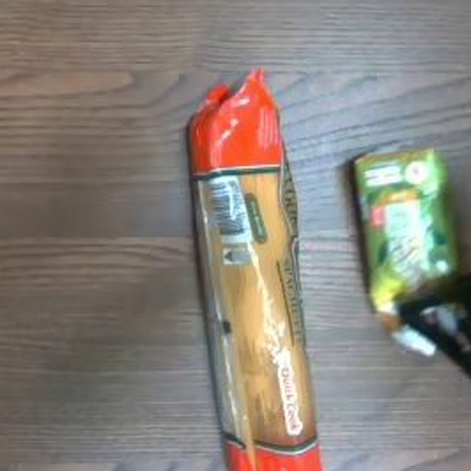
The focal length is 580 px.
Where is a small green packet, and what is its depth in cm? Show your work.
Pixel: (399, 176)
Endpoints: (398, 151), (416, 292)
Size in pixels = √((416 − 398)² + (292 − 151)²) = 142 px
Real size ≈ 9.6 cm
Depth = focal length × real size ÷ size in pixels = 580 × 9.6 ÷ 142 = 39.2 cm
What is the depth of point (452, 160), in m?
0.44
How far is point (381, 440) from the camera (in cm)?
42.5
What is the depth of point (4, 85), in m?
0.42
